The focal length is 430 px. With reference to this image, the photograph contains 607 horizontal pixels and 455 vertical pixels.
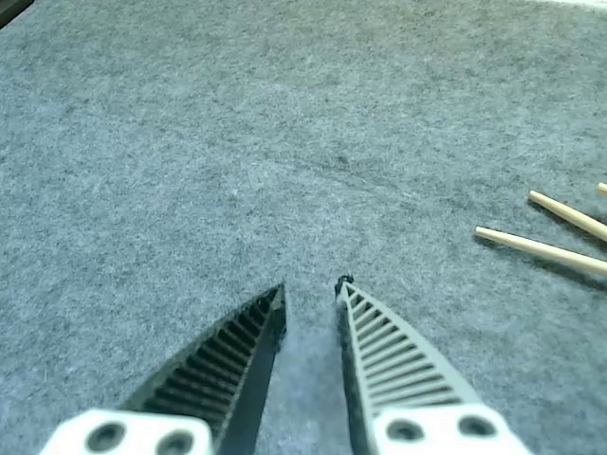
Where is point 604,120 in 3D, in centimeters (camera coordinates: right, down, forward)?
(15.1, -5.4, 21.5)

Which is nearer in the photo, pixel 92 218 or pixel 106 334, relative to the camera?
pixel 106 334

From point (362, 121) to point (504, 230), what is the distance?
0.099 m

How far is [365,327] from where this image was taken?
117 mm

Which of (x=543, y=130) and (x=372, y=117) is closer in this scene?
(x=543, y=130)

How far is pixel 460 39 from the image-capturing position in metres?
0.268

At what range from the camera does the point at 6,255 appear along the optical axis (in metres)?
0.244

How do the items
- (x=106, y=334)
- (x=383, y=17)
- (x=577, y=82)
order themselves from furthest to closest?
(x=383, y=17) > (x=577, y=82) > (x=106, y=334)

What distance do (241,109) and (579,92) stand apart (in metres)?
0.192

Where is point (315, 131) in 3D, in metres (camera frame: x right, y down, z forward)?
(0.007, -0.056, 0.250)

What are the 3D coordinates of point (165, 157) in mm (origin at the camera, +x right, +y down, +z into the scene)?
(-85, -43, 263)

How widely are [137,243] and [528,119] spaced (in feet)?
0.712

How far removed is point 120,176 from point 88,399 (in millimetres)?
130

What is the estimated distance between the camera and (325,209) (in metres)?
0.219

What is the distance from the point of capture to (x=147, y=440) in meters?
0.073

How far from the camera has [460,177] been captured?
213 millimetres

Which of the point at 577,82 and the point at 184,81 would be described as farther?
the point at 184,81

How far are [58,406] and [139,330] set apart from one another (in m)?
0.046

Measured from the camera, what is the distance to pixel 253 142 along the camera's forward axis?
25.5 cm

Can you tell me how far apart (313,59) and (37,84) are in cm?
21.8

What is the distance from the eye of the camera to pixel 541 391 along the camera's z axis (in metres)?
0.158

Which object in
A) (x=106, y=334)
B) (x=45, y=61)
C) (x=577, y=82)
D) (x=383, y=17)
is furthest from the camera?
(x=45, y=61)

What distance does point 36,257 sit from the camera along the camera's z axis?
0.783 feet
